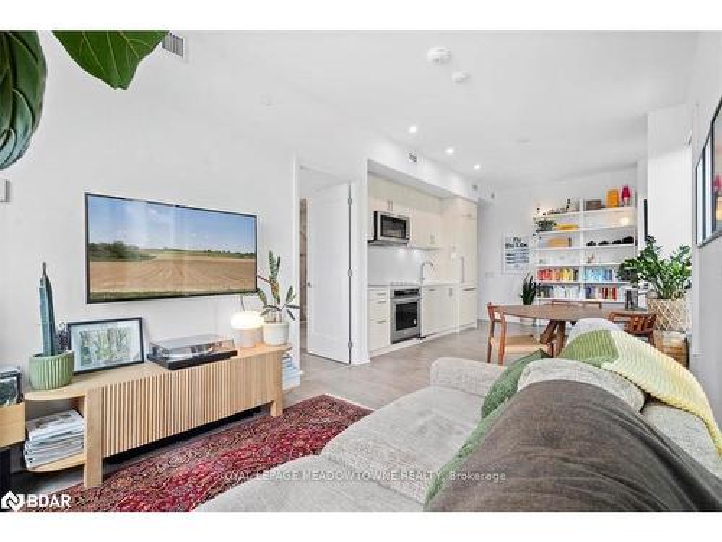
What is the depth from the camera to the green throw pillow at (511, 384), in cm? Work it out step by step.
Edge pixels: (480, 413), (543, 350)
Actual span across the view ≈ 30.5 cm
Apparent span = √((543 − 480)² + (413 − 350)²) = 89 px
Focal length ≈ 330 px
Distance from the camera = focal length × actual span ÷ apparent span = 330 × 30.5 ÷ 89 = 113.1 cm
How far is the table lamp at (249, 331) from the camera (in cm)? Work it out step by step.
Edge pixels: (247, 310), (247, 348)
Actual span across the view ≈ 28.5 cm
Apparent span = 348 − 310 = 38 px
Distance from the camera = focal length × actual span ÷ apparent span = 330 × 28.5 ÷ 38 = 247.5 cm
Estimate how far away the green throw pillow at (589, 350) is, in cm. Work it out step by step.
Edge pixels: (559, 356), (614, 340)
Actual span across the view ≈ 17.5 cm
Apparent span = √((614 − 559)² + (356 − 340)²) = 57 px
Distance from the camera = focal length × actual span ÷ apparent span = 330 × 17.5 ÷ 57 = 101.3 cm
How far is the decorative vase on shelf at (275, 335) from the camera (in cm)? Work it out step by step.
Edge pixels: (262, 334), (288, 334)
Actual span across the view ≈ 20.0 cm
Apparent span = 288 − 262 = 26 px
Distance from the camera = focal length × actual span ÷ apparent span = 330 × 20.0 ÷ 26 = 253.8 cm
